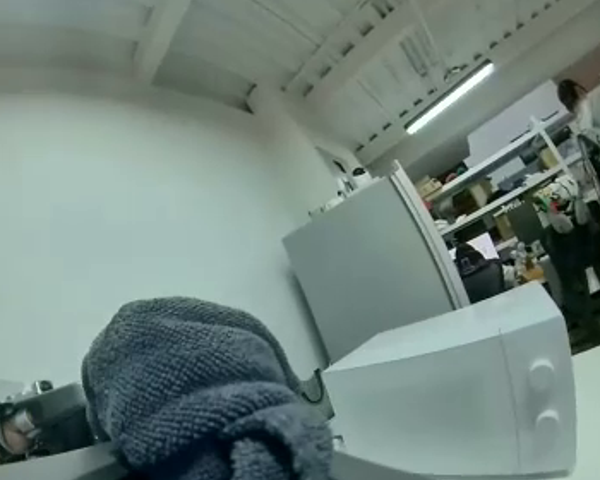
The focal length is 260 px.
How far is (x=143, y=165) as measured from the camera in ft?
3.175

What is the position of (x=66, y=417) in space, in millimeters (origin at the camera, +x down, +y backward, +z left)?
(158, -136, 209)

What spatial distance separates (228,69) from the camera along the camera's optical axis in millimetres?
1746

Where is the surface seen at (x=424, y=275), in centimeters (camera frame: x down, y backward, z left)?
(10.2, -88.5, -41.8)

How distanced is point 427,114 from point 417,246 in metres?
2.374

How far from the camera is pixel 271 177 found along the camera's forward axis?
5.368 feet

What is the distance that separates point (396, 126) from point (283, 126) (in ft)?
7.090

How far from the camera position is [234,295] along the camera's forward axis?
95.2 centimetres

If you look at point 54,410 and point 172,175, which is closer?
point 54,410

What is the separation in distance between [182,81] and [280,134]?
766 millimetres

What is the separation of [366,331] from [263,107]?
5.763ft

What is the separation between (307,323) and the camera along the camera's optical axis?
116.1cm

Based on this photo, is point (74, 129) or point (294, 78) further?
point (294, 78)

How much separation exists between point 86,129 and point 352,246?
117.6 centimetres

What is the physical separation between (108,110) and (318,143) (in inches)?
52.53

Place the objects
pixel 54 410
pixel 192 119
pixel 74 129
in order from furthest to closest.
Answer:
pixel 192 119 > pixel 74 129 > pixel 54 410

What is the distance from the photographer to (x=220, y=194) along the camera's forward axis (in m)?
1.208

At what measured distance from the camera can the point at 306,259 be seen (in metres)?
1.087

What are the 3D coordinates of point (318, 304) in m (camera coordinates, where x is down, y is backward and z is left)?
(0.255, -1.057, -0.079)

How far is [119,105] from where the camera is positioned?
106.7cm

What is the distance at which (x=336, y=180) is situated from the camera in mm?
1703

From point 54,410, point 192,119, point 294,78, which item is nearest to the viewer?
point 54,410
